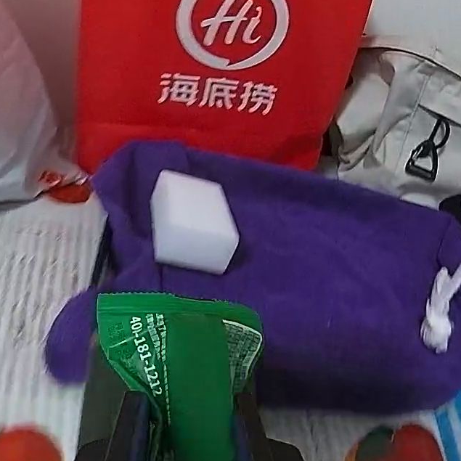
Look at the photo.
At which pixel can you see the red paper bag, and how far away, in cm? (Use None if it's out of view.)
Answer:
column 223, row 28, 29.2 centimeters
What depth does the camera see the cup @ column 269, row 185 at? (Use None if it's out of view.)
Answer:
None
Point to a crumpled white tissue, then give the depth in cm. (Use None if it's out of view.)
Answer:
column 441, row 311, 30.5 centimeters
